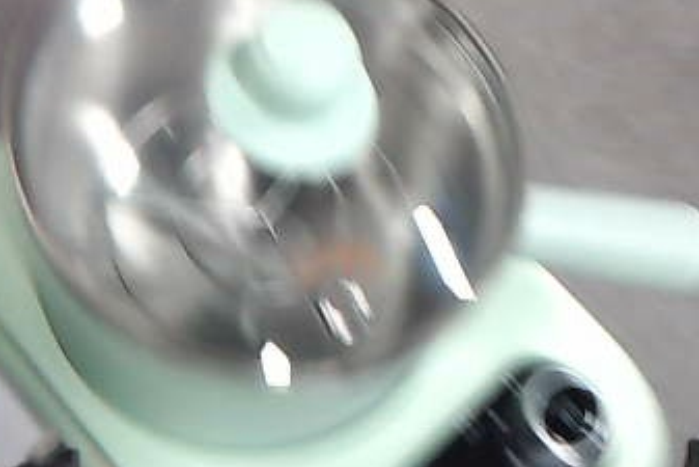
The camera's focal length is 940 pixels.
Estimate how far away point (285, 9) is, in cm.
25.6
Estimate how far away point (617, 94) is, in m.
0.520
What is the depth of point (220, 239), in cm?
28.5
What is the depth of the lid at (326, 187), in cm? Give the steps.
Actual span ≈ 15.0 cm
Edges: (43, 25), (481, 277)
Span in the image = √((481 - 43)² + (277 - 25)²) = 505 px
Depth = focal length × actual span / span in the image = 940 × 15.0 / 505 = 27.9 cm
